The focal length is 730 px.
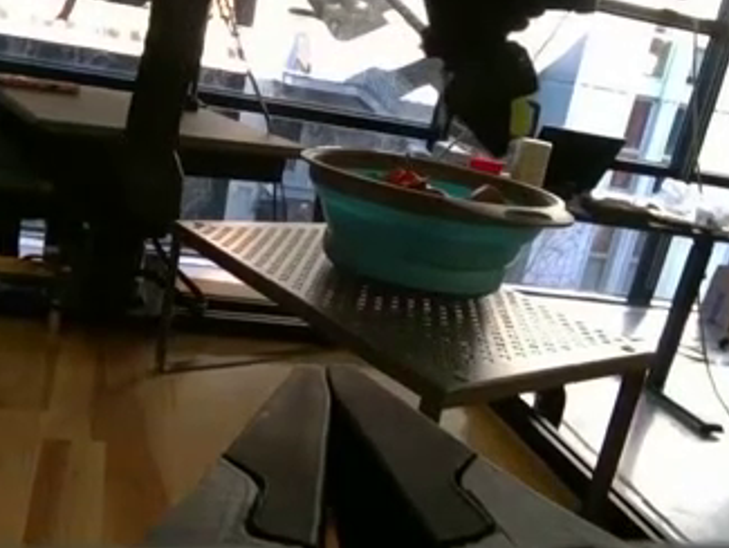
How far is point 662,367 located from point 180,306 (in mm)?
3068

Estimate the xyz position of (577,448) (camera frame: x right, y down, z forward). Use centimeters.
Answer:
(17.7, 14.7, 64.3)

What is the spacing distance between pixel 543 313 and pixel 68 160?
2.333 feet

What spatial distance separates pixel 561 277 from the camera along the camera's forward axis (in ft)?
13.096

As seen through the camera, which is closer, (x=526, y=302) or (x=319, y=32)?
(x=526, y=302)

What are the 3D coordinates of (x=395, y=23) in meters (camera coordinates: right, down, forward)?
(0.140, -1.191, 3.499)

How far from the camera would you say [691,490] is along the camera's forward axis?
255.2cm

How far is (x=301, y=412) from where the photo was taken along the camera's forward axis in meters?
0.086

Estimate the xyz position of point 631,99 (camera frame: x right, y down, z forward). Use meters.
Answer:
(1.355, -0.896, 3.940)

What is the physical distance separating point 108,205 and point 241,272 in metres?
0.220

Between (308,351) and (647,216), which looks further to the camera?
(647,216)

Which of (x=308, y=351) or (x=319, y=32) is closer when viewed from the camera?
(x=308, y=351)

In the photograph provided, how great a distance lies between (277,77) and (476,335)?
3.120 metres

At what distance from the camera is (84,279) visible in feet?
2.285

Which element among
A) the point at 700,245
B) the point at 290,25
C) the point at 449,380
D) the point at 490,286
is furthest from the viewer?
the point at 290,25

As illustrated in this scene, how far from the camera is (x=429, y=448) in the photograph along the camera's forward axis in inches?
3.07

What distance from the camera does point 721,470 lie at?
2.765 m

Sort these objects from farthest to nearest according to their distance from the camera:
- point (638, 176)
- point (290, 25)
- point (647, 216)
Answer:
point (638, 176) > point (290, 25) > point (647, 216)

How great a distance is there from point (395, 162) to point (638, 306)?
379.5 centimetres

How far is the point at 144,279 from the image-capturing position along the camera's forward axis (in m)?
0.732

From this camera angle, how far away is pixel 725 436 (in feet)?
10.104

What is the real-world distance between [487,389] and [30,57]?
331.5 centimetres

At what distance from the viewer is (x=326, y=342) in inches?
31.32
